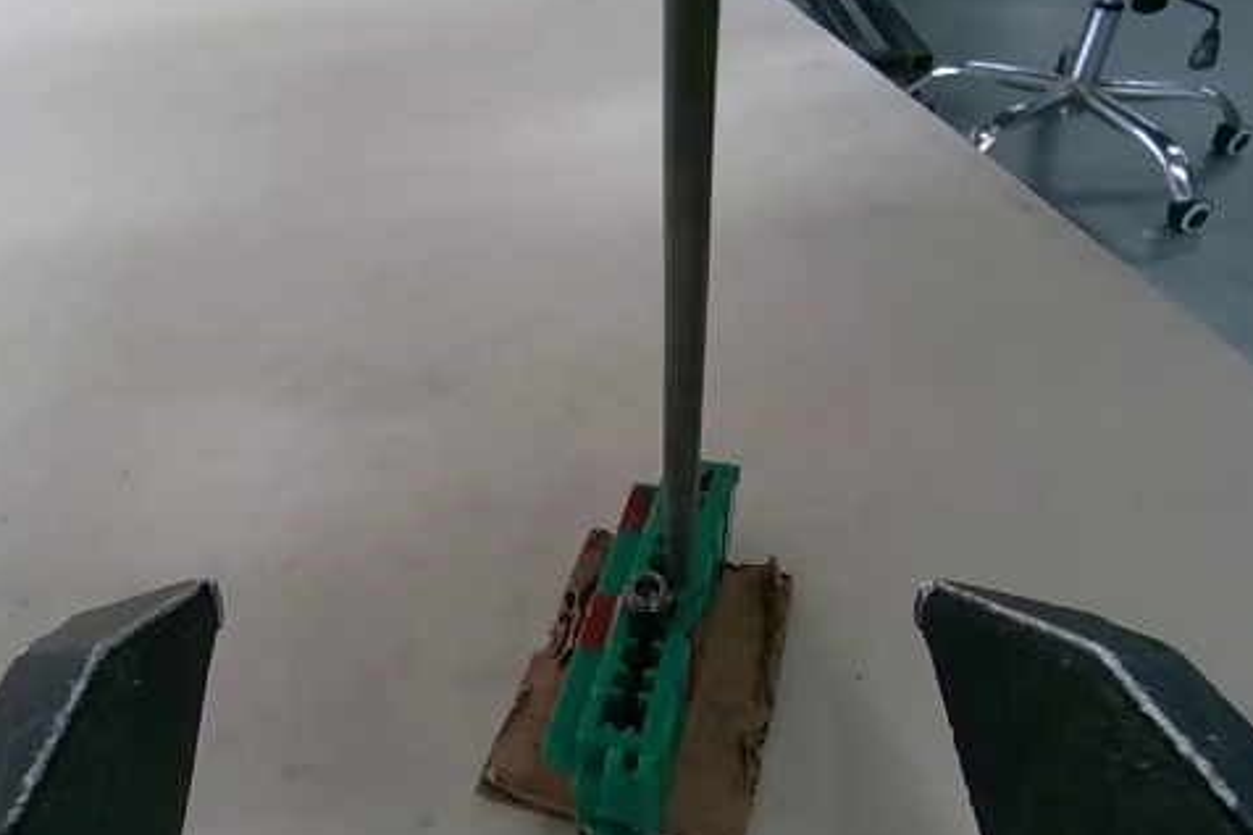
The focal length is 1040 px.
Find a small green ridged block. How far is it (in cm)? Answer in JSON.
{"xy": [623, 705], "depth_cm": 9.9}
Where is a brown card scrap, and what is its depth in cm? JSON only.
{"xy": [734, 699], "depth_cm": 11.1}
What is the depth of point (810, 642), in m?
0.12
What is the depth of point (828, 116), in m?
0.22
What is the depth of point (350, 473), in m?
0.15
